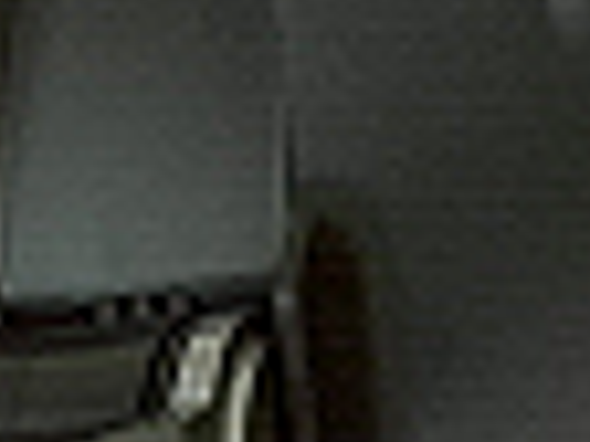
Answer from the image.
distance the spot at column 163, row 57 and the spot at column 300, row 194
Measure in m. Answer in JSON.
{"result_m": 0.128}
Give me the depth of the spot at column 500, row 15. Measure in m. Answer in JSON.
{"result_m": 0.416}
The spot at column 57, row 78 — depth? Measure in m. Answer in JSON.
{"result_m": 0.527}
